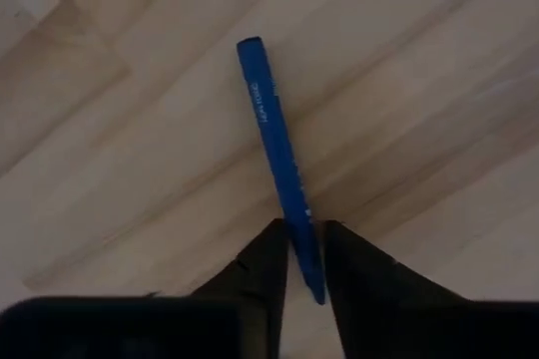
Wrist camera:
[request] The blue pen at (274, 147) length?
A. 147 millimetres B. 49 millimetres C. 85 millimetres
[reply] C. 85 millimetres
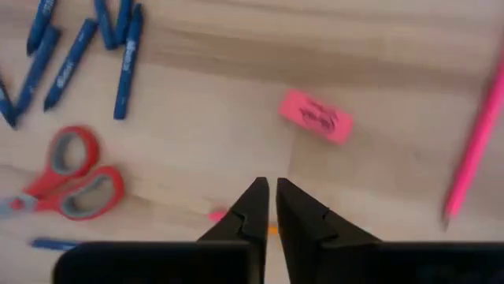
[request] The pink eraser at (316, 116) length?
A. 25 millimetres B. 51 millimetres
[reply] B. 51 millimetres
